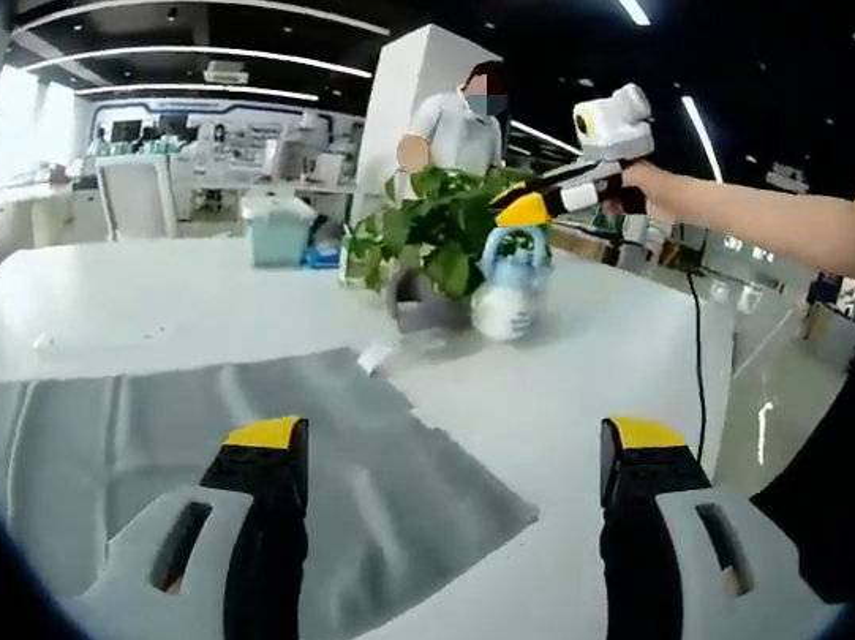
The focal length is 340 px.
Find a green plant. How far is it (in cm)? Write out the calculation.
Location: (435, 233)
Opposite edges: (437, 288), (440, 168)
Apparent size = √((440 - 437)² + (288 - 168)²) = 120 px
Actual size ≈ 20.5 cm
Depth = focal length × actual size / apparent size = 340 × 20.5 / 120 = 58.1 cm
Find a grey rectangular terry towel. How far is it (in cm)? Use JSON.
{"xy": [389, 533], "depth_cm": 19.6}
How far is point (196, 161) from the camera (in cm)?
225.6
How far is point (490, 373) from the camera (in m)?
0.462
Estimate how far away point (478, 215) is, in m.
0.533
